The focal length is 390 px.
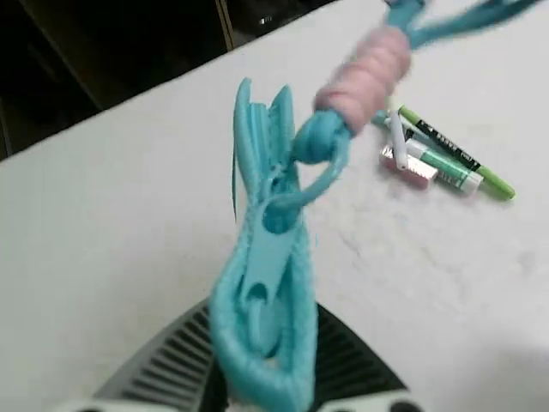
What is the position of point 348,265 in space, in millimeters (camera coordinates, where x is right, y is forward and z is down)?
(66, 346, 52)

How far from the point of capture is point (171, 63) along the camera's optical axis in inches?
48.86

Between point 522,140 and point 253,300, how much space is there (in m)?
0.375

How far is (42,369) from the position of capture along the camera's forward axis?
0.355m

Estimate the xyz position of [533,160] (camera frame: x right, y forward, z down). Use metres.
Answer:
(0.241, 0.361, -0.044)

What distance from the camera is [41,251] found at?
1.375ft

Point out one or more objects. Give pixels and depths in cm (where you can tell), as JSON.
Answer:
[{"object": "pink eraser", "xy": [409, 168], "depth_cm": 37.2}, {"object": "pink bead", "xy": [365, 72]}]

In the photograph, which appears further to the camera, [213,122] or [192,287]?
[213,122]

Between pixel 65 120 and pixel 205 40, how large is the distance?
0.701 meters

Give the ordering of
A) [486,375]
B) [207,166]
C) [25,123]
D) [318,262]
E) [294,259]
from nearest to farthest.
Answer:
[294,259] → [486,375] → [318,262] → [207,166] → [25,123]

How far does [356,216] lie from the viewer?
368 millimetres

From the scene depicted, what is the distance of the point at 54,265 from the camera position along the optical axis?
16.01 inches

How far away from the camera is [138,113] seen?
487 mm

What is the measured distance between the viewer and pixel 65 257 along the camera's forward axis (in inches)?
16.09

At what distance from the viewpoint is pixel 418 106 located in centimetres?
41.2

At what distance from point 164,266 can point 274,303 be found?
0.300m

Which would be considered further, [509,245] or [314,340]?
[509,245]

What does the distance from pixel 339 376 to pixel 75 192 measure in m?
0.437
